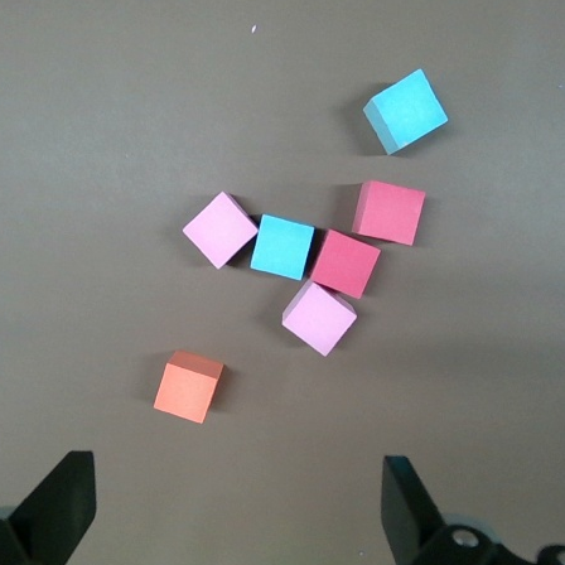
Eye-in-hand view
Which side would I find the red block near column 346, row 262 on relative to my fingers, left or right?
right
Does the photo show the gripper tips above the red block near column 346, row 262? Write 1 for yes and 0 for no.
0
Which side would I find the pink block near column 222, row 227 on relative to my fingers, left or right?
left
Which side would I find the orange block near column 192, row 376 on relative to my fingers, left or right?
left
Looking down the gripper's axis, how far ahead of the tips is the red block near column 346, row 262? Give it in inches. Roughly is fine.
15
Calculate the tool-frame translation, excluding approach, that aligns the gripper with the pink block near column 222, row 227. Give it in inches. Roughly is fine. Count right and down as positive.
(-2, -4)
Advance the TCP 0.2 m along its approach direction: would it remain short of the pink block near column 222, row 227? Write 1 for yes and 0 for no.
1
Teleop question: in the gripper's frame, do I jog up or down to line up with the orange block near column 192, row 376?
down
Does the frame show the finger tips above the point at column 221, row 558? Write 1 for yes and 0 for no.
1
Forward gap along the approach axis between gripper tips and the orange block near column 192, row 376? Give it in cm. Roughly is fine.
40
